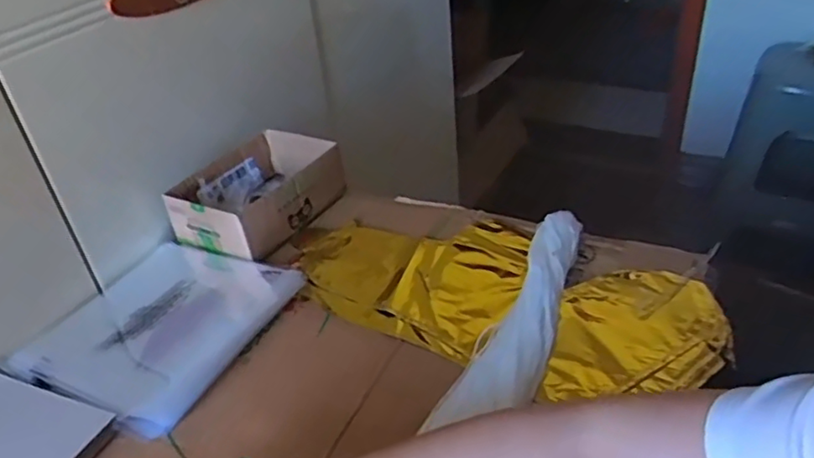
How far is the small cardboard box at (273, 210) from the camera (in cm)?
80.3
